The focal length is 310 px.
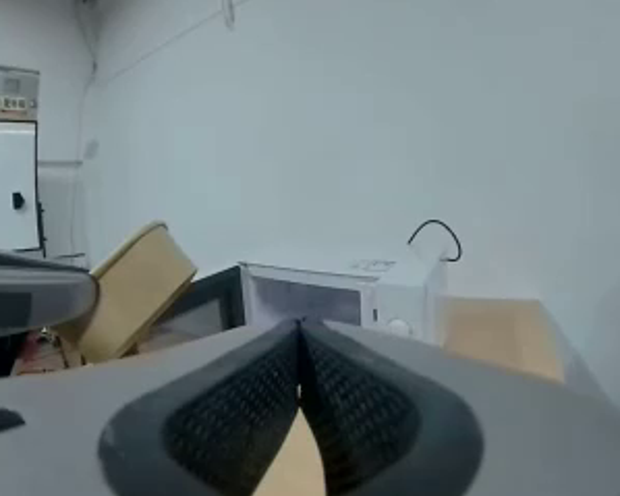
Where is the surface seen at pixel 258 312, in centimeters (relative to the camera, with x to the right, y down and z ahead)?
(-12.3, 15.6, 76.7)

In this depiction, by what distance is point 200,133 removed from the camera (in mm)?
1419

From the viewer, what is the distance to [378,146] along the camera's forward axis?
1.02m

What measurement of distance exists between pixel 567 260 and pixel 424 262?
1.942 feet

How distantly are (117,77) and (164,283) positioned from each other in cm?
228.4

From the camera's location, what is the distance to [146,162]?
1.68 meters

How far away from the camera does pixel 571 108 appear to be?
69.8cm

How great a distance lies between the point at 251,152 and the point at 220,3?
790mm

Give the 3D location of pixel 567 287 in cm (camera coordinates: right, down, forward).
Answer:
(78.5, 16.5, 83.9)

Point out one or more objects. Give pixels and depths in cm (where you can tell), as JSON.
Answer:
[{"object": "container", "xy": [131, 281], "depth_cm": 19.8}, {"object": "microwave", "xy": [339, 299]}]

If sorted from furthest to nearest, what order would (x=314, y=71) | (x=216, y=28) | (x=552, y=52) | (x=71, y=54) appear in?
(x=71, y=54)
(x=216, y=28)
(x=314, y=71)
(x=552, y=52)

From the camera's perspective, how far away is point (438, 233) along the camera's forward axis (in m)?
1.00

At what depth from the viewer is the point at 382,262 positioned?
0.64 m

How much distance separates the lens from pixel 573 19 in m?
0.61

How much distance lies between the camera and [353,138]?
1.06 meters

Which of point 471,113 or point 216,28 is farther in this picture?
point 216,28

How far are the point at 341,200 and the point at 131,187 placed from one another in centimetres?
142.1

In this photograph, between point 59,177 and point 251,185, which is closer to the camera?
point 251,185
